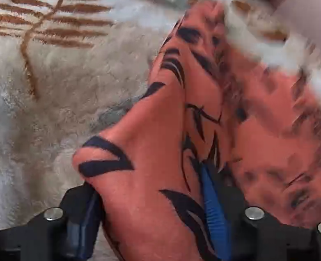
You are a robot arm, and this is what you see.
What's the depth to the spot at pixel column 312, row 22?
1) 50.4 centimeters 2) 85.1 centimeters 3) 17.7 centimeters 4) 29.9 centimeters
1
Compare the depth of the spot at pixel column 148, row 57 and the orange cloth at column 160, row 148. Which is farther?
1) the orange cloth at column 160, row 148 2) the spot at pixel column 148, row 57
2
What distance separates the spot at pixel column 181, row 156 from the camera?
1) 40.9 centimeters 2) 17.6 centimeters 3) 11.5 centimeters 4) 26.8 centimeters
3
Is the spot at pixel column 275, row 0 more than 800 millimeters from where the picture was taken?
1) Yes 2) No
2
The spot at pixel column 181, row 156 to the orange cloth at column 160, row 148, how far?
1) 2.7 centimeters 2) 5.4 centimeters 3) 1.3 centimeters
3
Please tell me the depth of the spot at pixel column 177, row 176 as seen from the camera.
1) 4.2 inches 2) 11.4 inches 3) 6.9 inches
1
